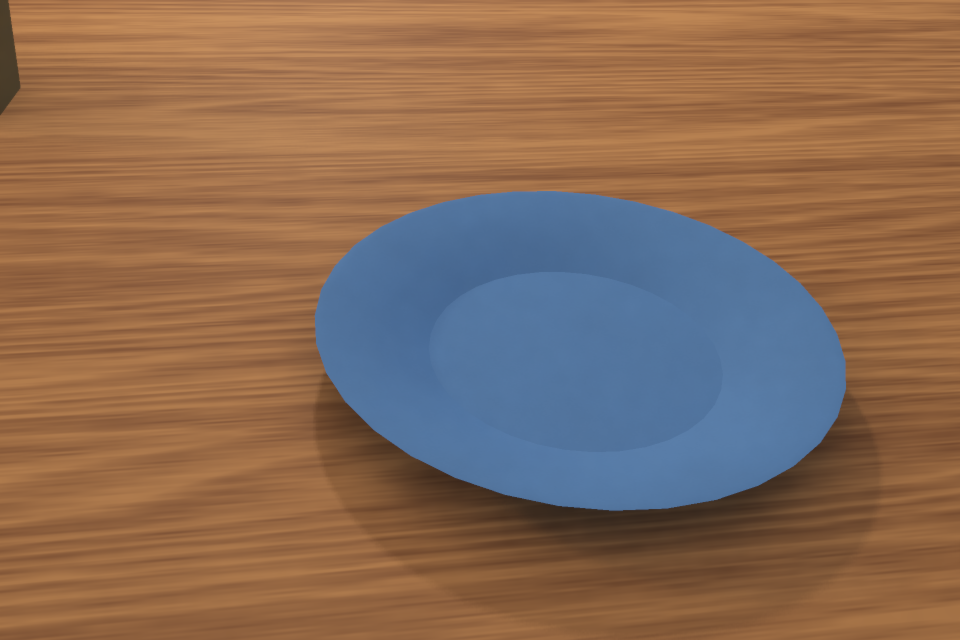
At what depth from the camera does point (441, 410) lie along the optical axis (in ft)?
1.38

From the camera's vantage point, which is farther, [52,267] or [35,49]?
[35,49]

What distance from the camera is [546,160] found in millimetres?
577

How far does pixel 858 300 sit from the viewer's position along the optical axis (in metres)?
0.51

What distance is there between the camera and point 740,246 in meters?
0.50

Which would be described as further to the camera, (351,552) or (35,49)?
(35,49)

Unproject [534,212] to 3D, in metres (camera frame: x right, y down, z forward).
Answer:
(0.021, -0.042, 0.513)

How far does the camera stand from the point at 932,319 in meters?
0.50

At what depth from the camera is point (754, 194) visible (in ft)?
1.86

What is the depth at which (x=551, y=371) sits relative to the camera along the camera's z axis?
44.8 cm

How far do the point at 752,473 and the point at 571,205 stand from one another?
160 millimetres

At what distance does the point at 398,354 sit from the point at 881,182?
0.859 feet

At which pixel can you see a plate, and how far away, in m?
(580, 350), 0.459 m

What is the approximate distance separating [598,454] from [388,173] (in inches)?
7.64

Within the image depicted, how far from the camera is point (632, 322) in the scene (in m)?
0.47

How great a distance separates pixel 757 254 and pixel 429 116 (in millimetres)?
181

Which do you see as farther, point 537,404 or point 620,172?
point 620,172

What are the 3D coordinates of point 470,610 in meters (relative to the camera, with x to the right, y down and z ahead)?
(-0.003, 0.081, 0.363)
